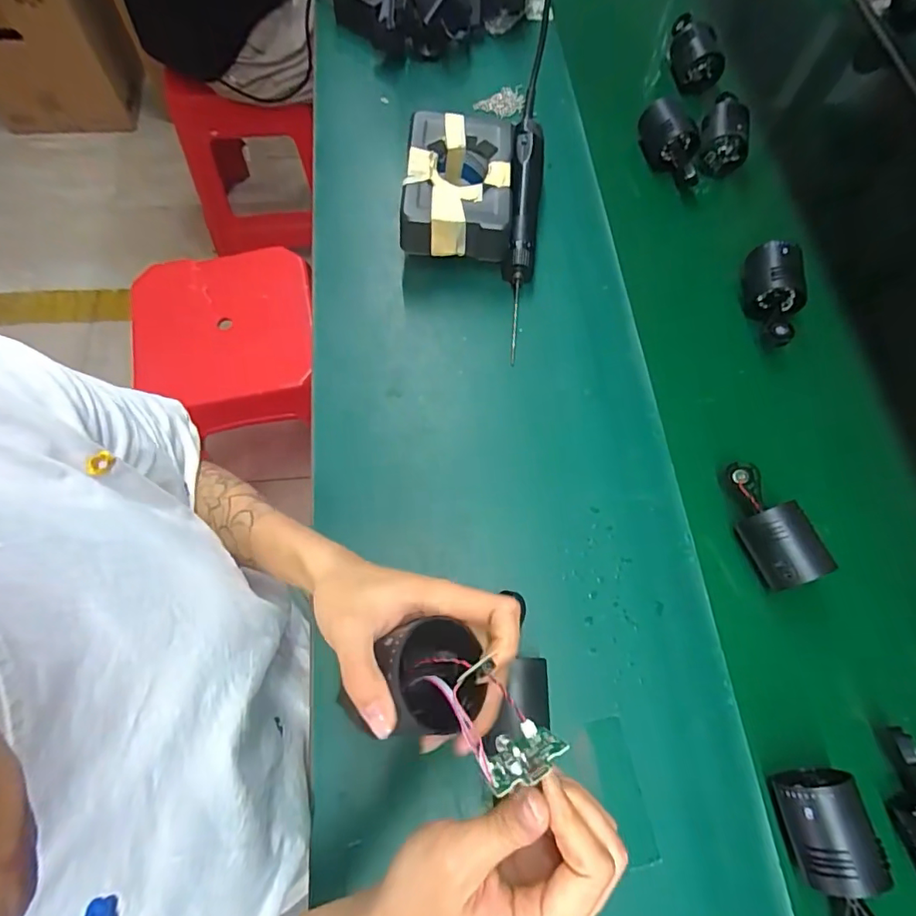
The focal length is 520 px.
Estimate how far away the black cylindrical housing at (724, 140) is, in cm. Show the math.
Opposite edges: (725, 91), (722, 177)
Real span: about 10.9 cm
Span in the image = sqrt((725 - 722)^2 + (177 - 91)^2) = 86 px
Depth = focal length * real span / span in the image = 520 * 10.9 / 86 = 65.9 cm
